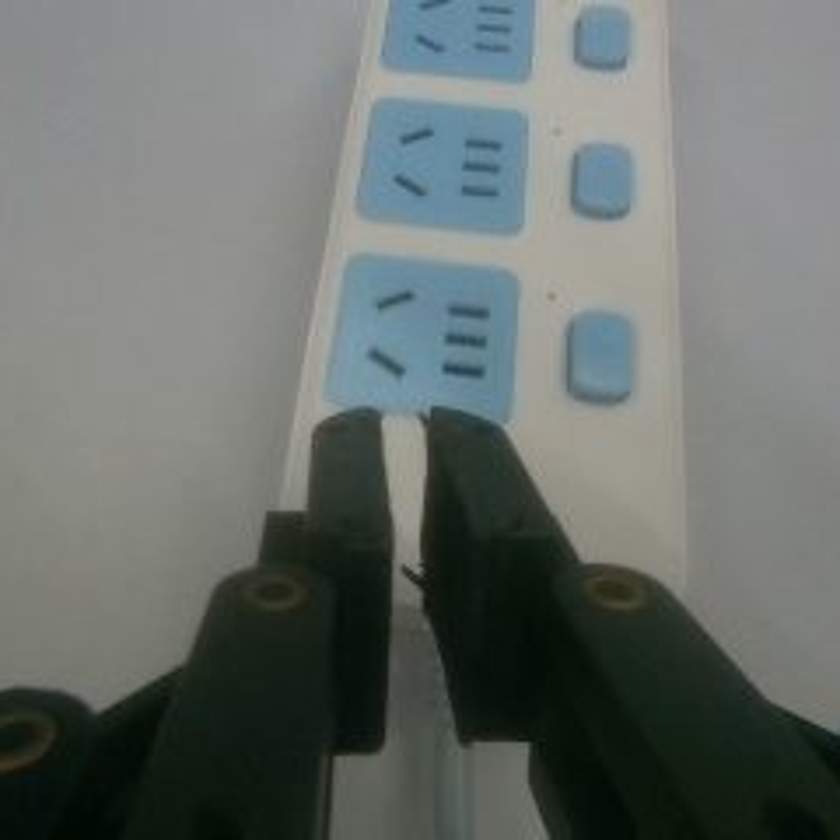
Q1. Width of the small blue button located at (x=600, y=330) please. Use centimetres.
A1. 1.2 cm

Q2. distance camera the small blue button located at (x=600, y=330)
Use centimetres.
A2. 14.5 cm

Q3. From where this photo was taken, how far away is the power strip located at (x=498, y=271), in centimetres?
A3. 15.2 cm

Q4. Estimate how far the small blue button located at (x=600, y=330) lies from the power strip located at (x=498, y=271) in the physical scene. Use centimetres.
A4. 2.3 cm

